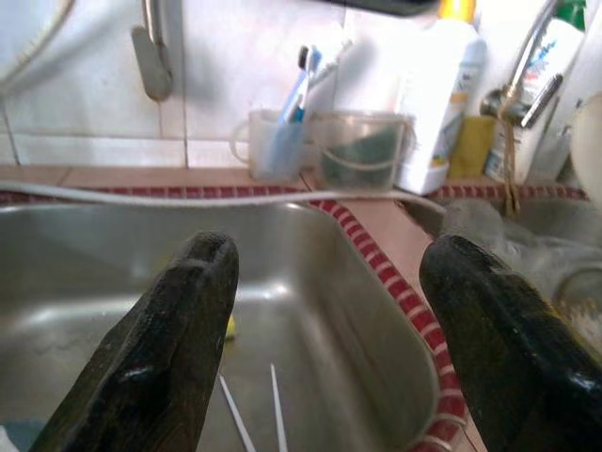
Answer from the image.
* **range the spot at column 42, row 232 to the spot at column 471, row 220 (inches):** 20.0
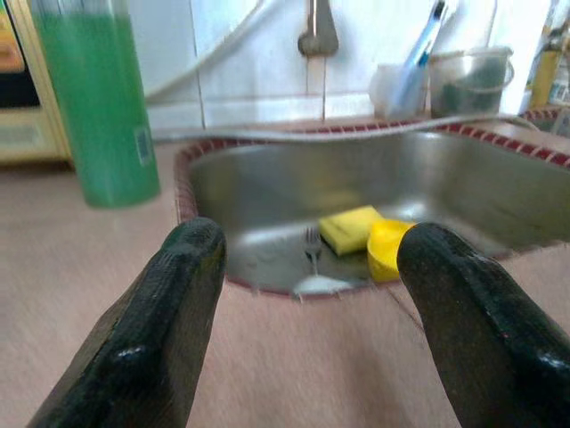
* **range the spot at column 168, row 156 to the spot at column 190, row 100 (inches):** 5.5
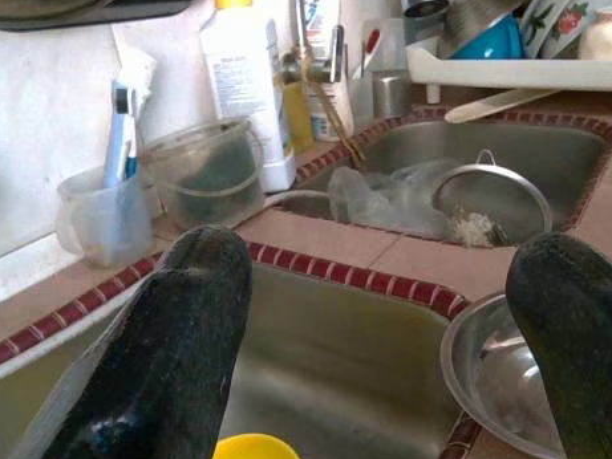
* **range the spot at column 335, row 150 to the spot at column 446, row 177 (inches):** 6.7
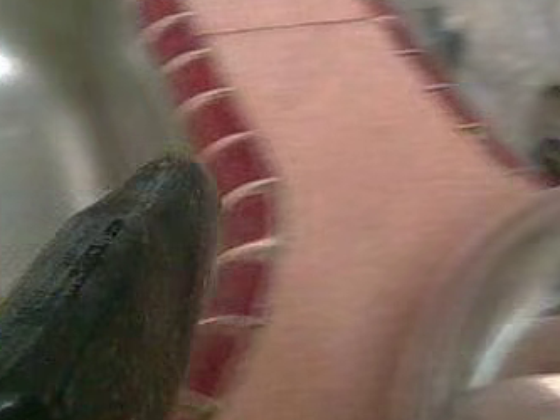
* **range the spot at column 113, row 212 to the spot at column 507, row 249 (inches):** 4.4
